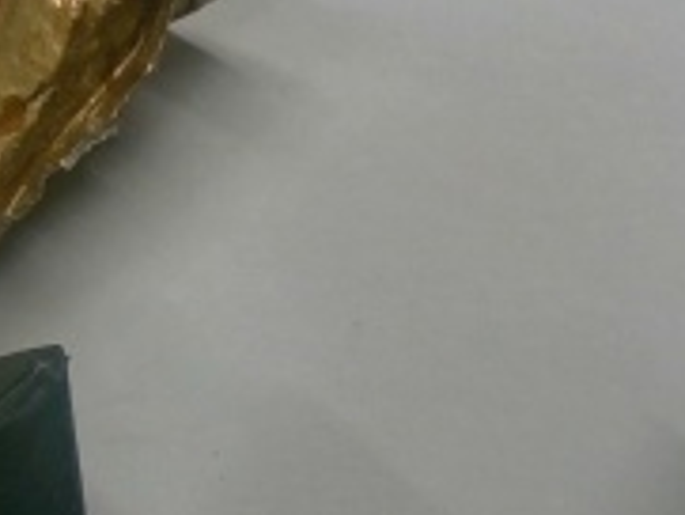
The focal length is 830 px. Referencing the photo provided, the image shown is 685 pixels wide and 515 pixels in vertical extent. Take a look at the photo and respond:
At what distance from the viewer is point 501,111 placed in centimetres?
14.5

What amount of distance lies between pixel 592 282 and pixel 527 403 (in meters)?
0.023

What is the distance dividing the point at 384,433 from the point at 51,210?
67mm

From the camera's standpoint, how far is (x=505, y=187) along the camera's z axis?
0.451 ft

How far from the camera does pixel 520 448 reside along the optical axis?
116mm

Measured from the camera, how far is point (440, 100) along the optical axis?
0.147 metres

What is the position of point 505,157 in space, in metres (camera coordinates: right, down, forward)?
(0.028, -0.017, 0.140)

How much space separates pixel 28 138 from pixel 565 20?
9.6 centimetres

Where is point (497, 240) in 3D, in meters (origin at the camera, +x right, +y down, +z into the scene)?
(0.025, -0.003, 0.133)

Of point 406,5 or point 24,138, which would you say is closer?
point 24,138

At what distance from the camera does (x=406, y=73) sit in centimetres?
15.0

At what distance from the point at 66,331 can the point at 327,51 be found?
0.222 ft

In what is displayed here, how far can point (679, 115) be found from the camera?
0.469 ft

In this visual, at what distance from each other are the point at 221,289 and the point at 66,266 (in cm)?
2.6

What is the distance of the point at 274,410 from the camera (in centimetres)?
12.1

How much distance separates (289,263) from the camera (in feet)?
0.436

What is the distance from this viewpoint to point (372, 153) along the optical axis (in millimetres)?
142

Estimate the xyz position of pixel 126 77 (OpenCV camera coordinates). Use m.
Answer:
(-0.031, -0.026, 0.125)

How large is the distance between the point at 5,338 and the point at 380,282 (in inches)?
2.31

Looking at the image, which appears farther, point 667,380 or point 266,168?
point 266,168
